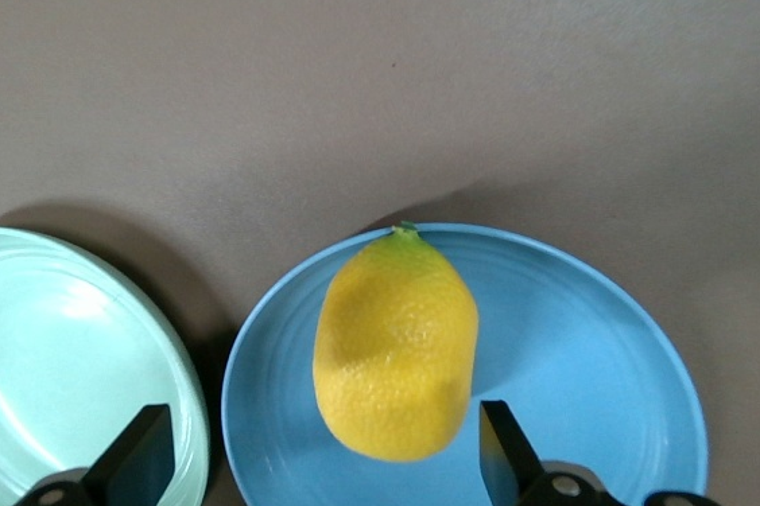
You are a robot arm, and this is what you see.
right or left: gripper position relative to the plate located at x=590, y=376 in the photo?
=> left
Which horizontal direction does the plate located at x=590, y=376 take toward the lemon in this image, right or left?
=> left
